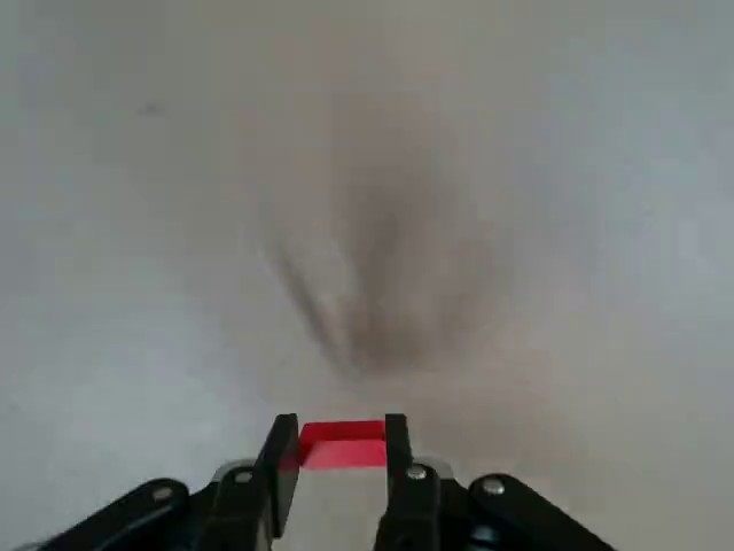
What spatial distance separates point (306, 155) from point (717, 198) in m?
0.158

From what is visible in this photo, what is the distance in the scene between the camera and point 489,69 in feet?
0.520

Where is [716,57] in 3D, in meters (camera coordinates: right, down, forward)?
(0.122, -0.077, 0.155)

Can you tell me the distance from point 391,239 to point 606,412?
12.3 centimetres

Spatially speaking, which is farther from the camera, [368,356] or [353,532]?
[353,532]

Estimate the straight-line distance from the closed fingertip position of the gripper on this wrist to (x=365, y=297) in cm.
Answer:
5.5

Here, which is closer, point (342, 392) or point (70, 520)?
point (342, 392)

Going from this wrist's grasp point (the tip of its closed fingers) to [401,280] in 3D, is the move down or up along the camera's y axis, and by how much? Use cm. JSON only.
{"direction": "up", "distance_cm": 5.3}

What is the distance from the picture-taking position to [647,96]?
0.523ft

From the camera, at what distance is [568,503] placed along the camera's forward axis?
209 mm

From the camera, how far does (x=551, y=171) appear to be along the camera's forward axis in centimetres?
16.8

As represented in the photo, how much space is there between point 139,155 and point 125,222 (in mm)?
27

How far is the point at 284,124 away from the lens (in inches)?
6.52

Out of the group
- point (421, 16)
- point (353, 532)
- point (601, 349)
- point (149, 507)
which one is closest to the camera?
point (149, 507)

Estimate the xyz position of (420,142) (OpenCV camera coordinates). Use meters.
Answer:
(0.019, -0.050, 0.166)

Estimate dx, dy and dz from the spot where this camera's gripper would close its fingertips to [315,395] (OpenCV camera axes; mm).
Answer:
(-15, -2, 41)

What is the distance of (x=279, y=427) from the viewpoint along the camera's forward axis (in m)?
0.136

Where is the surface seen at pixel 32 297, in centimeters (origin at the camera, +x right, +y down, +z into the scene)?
(-14.3, 0.9, 18.8)

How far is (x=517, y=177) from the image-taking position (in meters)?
0.169

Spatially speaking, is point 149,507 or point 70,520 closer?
point 149,507

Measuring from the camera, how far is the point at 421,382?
19.4cm

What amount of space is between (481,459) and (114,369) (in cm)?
17.1

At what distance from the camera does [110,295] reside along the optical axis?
186 mm

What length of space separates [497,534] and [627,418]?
0.441 feet

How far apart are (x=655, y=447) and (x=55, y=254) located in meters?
0.274

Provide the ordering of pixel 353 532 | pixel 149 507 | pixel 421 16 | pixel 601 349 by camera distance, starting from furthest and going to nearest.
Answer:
pixel 353 532, pixel 601 349, pixel 421 16, pixel 149 507

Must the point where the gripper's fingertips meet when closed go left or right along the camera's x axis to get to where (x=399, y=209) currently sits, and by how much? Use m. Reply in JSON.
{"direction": "right", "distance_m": 0.021}
